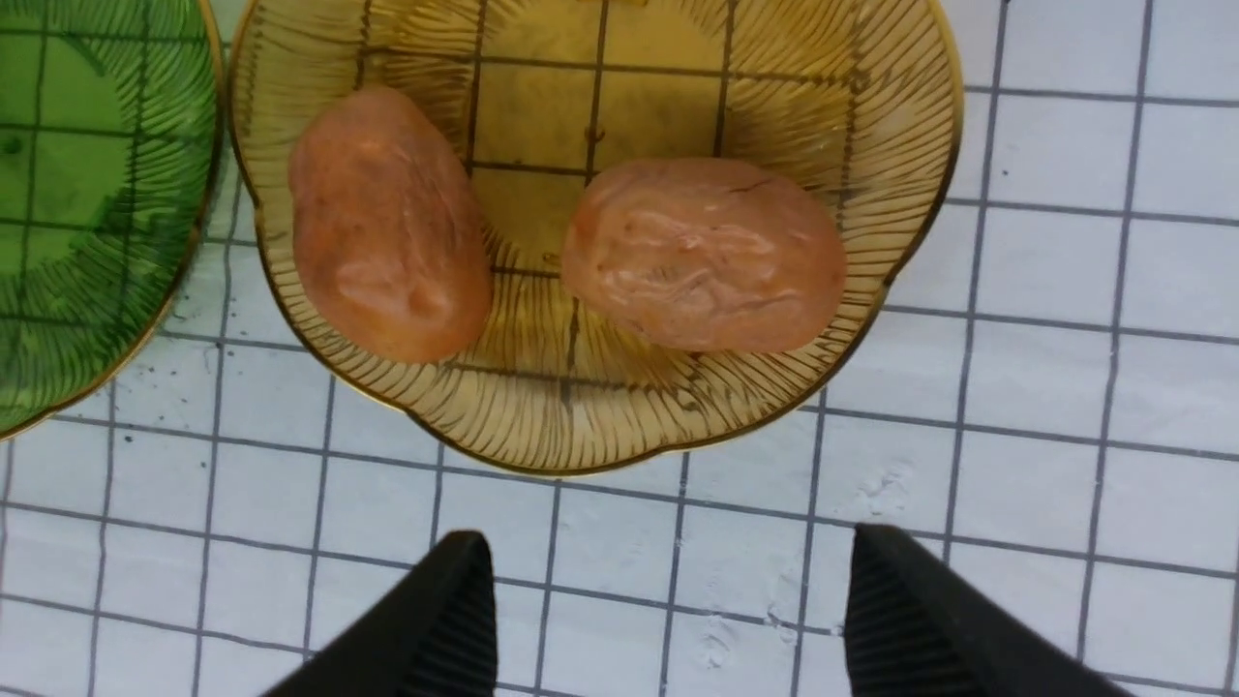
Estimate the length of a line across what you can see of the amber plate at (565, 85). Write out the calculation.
Real span ≈ 22.9 cm
Opposite edges: (257, 238), (921, 238)
Span in the image = 921 - 257 = 664 px
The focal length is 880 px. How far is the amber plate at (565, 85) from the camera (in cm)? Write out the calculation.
Distance from the camera = focal length · real span / span in the image = 880 · 22.9 / 664 = 30.3 cm
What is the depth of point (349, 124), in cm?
29.1
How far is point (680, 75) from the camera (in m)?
0.33
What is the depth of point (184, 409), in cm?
36.2
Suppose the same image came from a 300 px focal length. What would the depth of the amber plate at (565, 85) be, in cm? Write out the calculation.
Distance from the camera = focal length · real span / span in the image = 300 · 22.9 / 664 = 10.3 cm
